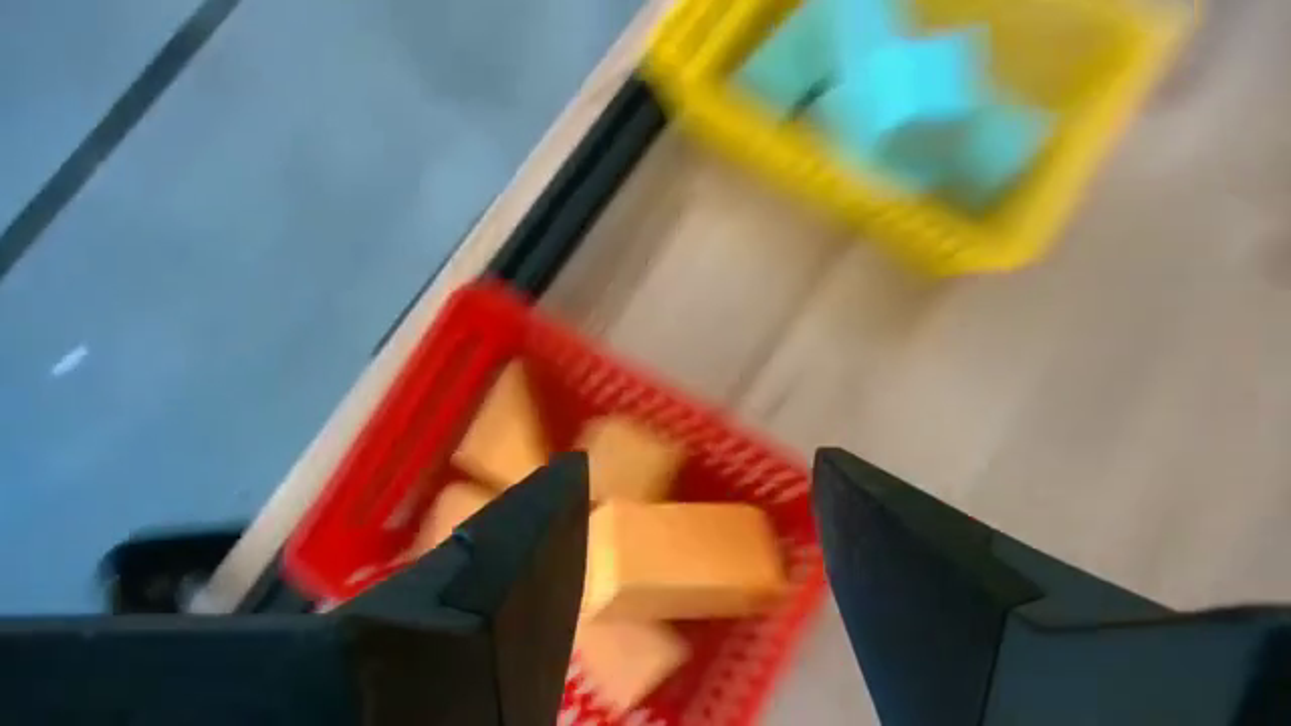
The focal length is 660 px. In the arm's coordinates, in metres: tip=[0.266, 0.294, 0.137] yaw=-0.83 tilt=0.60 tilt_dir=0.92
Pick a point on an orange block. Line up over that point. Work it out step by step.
Orange block: at (682, 557)
Where the gripper would land: (721, 505)
Error right in the image ≈ -0.013 m
Error up in the image ≈ -0.017 m
Image right, in the arm's axes = (cos(yaw), sin(yaw)) = (cos(-0.83), sin(-0.83)) = (0.675, -0.738)
Image up, in the arm's axes = (-sin(yaw), cos(yaw)) = (0.738, 0.675)
Move = error right * image right + error up * image up = -0.013 * (0.675, -0.738) + (-0.017) * (0.738, 0.675) = (-0.021, -0.002) m
Goal = tip + move = (0.266, 0.294) + (-0.021, -0.002) = (0.245, 0.292) m
Length of the move = sqrt((-0.021)^2 + (-0.002)^2) = 0.021 m
Lined up before moving (within 0.02 m)? 0.021 >= 0.02, so no
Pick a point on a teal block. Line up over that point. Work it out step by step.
Teal block: at (787, 69)
Where the gripper would land: (721, 505)
Error right in the image ≈ 0.032 m
Error up in the image ≈ 0.179 m
Image right, in the arm's axes = (cos(yaw), sin(yaw)) = (cos(-0.83), sin(-0.83)) = (0.675, -0.738)
Image up, in the arm's axes = (-sin(yaw), cos(yaw)) = (0.738, 0.675)
Move = error right * image right + error up * image up = 0.032 * (0.675, -0.738) + 0.179 * (0.738, 0.675) = (0.154, 0.097) m
Goal = tip + move = (0.266, 0.294) + (0.154, 0.097) = (0.420, 0.391) m
Length of the move = sqrt(0.154^2 + 0.097^2) = 0.182 m
Lined up before moving (within 0.02 m)? 0.182 >= 0.02, so no
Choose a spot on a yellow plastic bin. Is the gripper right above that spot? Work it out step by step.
Yellow plastic bin: at (1082, 51)
Where the gripper would land: (721, 505)
Error right in the image ≈ 0.142 m
Error up in the image ≈ 0.168 m
Image right, in the arm's axes = (cos(yaw), sin(yaw)) = (cos(-0.83), sin(-0.83)) = (0.675, -0.738)
Image up, in the arm's axes = (-sin(yaw), cos(yaw)) = (0.738, 0.675)
Move = error right * image right + error up * image up = 0.142 * (0.675, -0.738) + 0.168 * (0.738, 0.675) = (0.220, 0.009) m
Goal = tip + move = (0.266, 0.294) + (0.220, 0.009) = (0.486, 0.303) m
Length of the move = sqrt(0.220^2 + 0.009^2) = 0.220 m
Lined up (within 0.02 m)? 0.220 >= 0.02, so no
